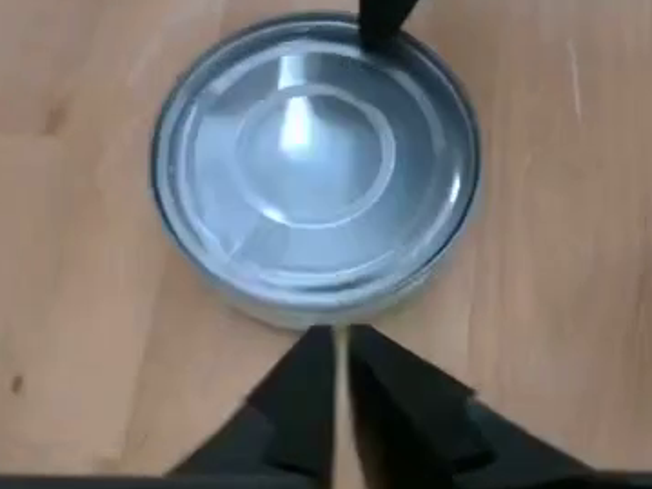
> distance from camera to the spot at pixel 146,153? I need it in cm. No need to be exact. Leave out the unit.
19
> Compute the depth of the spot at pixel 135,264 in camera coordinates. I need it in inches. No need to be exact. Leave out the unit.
7
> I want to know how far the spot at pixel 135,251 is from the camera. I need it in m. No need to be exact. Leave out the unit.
0.18
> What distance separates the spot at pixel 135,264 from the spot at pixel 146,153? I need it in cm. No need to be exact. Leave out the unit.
4
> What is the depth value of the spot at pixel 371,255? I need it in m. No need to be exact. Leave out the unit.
0.15
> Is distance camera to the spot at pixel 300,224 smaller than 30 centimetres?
yes
